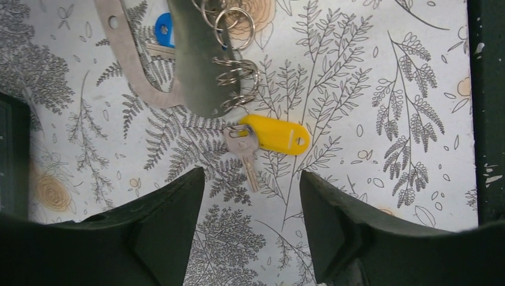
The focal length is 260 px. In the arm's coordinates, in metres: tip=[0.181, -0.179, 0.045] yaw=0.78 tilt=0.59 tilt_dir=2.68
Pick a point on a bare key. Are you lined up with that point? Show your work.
Bare key: pixel (242, 145)
Going straight down, the gripper lands at: (261, 156)
Error right in the image ≈ -0.013 m
Error up in the image ≈ 0.008 m
Image right, in the arm's axes = (cos(yaw), sin(yaw)) = (cos(0.78), sin(0.78)) = (0.711, 0.703)
Image up, in the arm's axes = (-sin(yaw), cos(yaw)) = (-0.703, 0.711)
Move = error right × image right + error up × image up = -0.013 × (0.711, 0.703) + 0.008 × (-0.703, 0.711) = (-0.015, -0.003) m
Goal = tip + move = (0.181, -0.179) + (-0.015, -0.003) = (0.166, -0.182) m
Length of the move = √((-0.015)² + (-0.003)²) = 0.015 m
Lined up (within 0.02 m)? 0.015 < 0.02, so yes
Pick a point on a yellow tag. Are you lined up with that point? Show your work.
Yellow tag: pixel (283, 135)
Going straight down, the gripper lands at: (261, 156)
Error right in the image ≈ 0.015 m
Error up in the image ≈ 0.018 m
Image right, in the arm's axes = (cos(yaw), sin(yaw)) = (cos(0.78), sin(0.78)) = (0.711, 0.703)
Image up, in the arm's axes = (-sin(yaw), cos(yaw)) = (-0.703, 0.711)
Move = error right × image right + error up × image up = 0.015 × (0.711, 0.703) + 0.018 × (-0.703, 0.711) = (-0.002, 0.023) m
Goal = tip + move = (0.181, -0.179) + (-0.002, 0.023) = (0.179, -0.156) m
Length of the move = √((-0.002)² + 0.023²) = 0.023 m
Lined up (within 0.02 m)? 0.023 ≥ 0.02, so no
